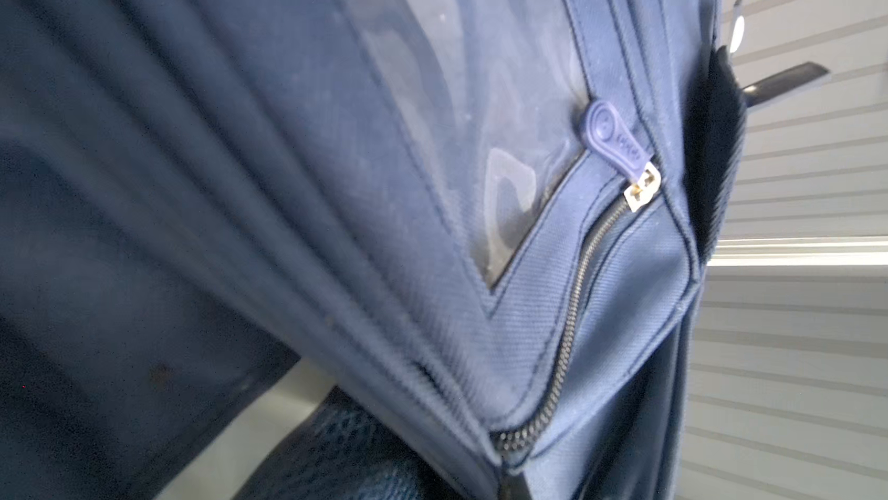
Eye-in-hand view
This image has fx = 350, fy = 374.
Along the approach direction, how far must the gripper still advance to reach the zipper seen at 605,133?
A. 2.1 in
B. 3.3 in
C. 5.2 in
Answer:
A.
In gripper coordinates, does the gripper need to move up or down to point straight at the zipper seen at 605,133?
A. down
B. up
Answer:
B.
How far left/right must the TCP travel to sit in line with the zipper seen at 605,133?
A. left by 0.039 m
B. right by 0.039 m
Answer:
B.
